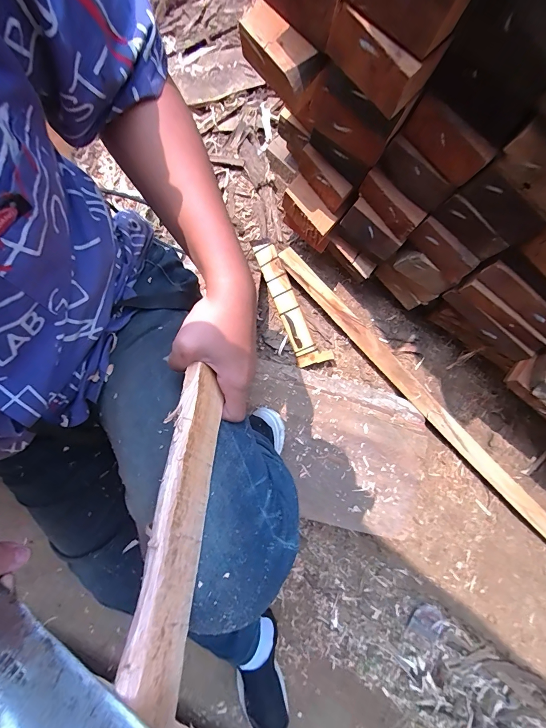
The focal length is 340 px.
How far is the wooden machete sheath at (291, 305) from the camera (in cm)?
85.3
